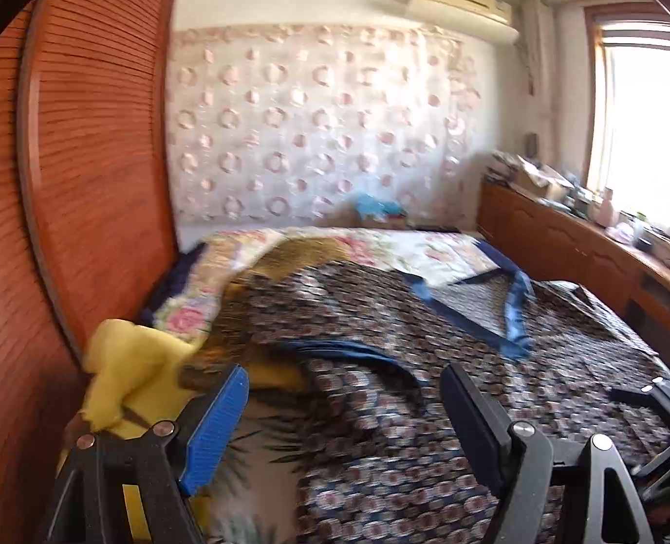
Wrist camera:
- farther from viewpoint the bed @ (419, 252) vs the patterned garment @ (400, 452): bed
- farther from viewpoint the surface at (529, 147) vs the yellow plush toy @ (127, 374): surface at (529, 147)
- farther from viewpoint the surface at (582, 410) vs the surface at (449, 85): surface at (449, 85)
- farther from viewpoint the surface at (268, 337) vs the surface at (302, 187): surface at (302, 187)
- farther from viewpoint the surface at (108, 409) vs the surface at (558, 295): surface at (558, 295)
